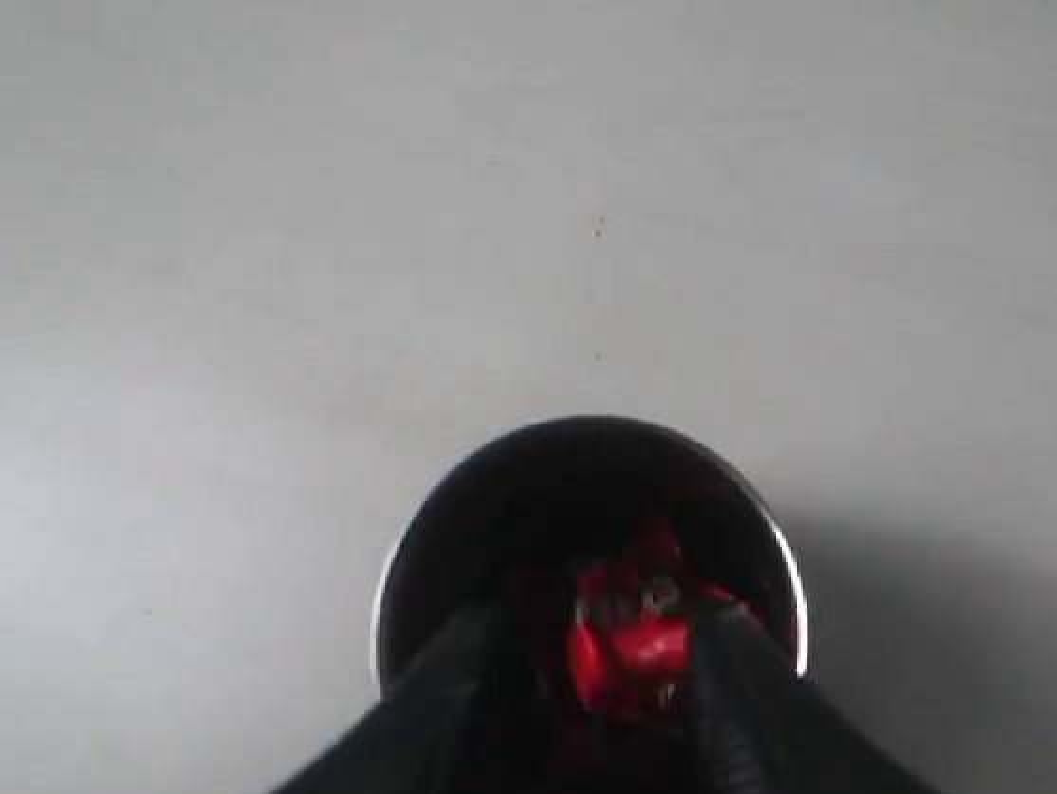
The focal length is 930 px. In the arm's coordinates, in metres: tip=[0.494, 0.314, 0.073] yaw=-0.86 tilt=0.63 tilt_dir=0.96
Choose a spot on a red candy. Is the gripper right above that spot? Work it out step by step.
Red candy: at (636, 648)
Going straight down, the gripper lands at: (638, 662)
Offset right in the image ≈ 0.000 m
Offset up in the image ≈ 0.003 m
Image right, in the arm's axes = (cos(yaw), sin(yaw)) = (cos(-0.86), sin(-0.86)) = (0.652, -0.758)
Image up, in the arm's axes = (-sin(yaw), cos(yaw)) = (0.758, 0.652)
Move = offset right × image right + offset up × image up = 0.000 × (0.652, -0.758) + 0.003 × (0.758, 0.652) = (0.002, 0.002) m
Goal = tip + move = (0.494, 0.314) + (0.002, 0.002) = (0.496, 0.316) m
Distance to move = √(0.002² + 0.002²) = 0.003 m
Lined up (within 0.02 m)? 0.003 < 0.02, so yes
